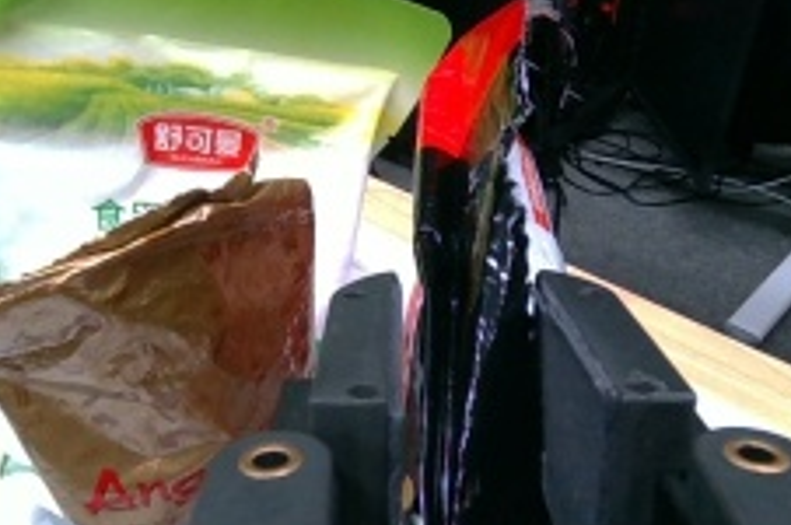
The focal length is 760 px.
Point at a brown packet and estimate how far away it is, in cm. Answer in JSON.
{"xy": [138, 348], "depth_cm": 17.3}
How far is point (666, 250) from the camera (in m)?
1.657
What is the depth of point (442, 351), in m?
0.103
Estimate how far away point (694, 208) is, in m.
1.797
